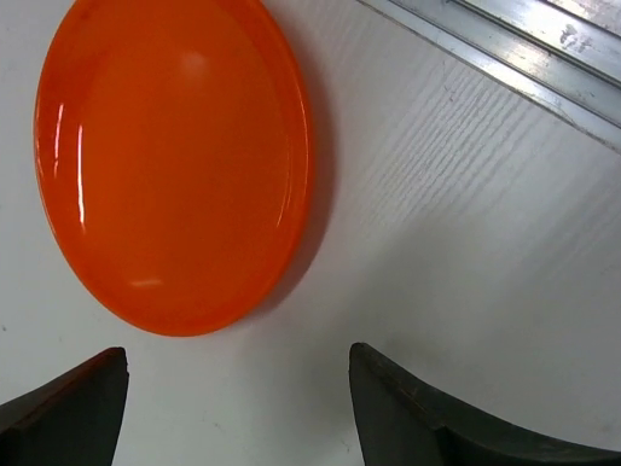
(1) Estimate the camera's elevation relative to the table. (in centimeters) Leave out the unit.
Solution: 16.8
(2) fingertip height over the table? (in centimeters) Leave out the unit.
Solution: 5.2
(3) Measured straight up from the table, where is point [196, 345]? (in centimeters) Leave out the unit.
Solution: 0.0
